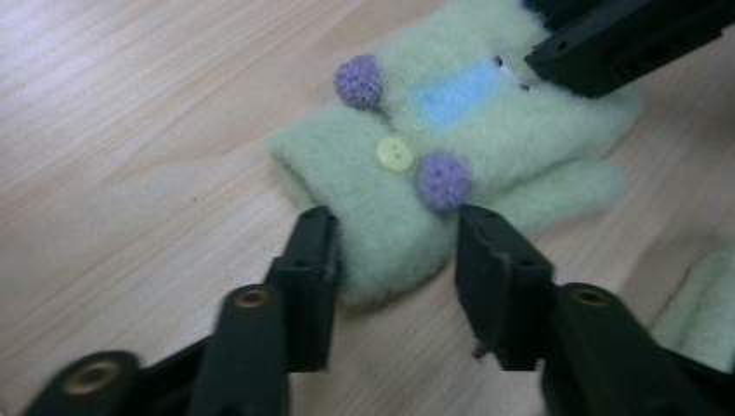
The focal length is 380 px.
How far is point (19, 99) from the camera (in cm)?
12.5
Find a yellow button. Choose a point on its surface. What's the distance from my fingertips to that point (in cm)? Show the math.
Where the fingertips would meet: at (399, 233), depth ~ 11.4 cm
Yellow button: at (396, 155), depth ~ 10.7 cm
Forward = object depth - fingertip depth = 10.7 - 11.4 = -0.7 cm
Right of the fingertips ~ -0.1 cm
Down from the fingertips ~ -2.3 cm
Distance = sqrt(forward**2 + right**2 + down**2) = sqrt((-0.7)**2 + (-0.1)**2 + (-2.3)**2) = 2.4 cm
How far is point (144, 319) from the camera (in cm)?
10.4
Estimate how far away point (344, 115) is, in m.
0.114
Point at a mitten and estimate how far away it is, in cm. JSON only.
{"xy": [451, 163], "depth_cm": 10.3}
